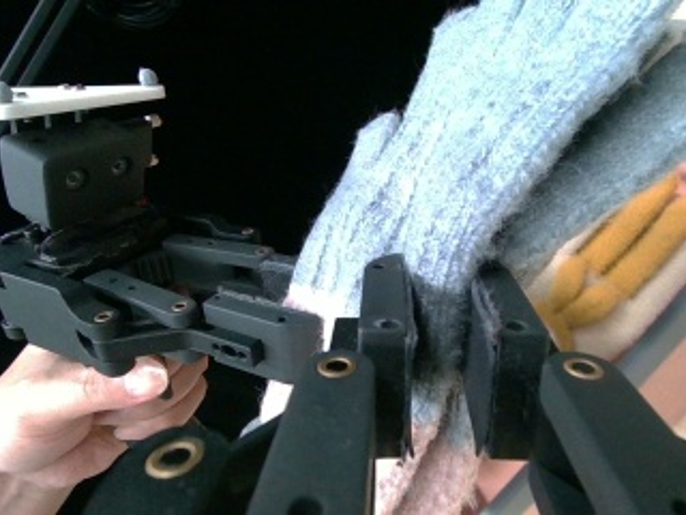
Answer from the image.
How do the spot at (652, 327) and the spot at (28, 438) compare, which is closer to the camera? the spot at (652, 327)
camera to the spot at (519, 149) distance pls
Round it. about 0.08 meters
the depth at the spot at (663, 400)? Round it. about 0.17 meters
Which one is less deep in the scene, the spot at (622, 155) or the spot at (43, 24)? the spot at (622, 155)
Say how far the spot at (622, 155) is from the spot at (502, 355). Round it. about 0.04 meters
does the camera sit more than 0.081 meters from the spot at (502, 355) no
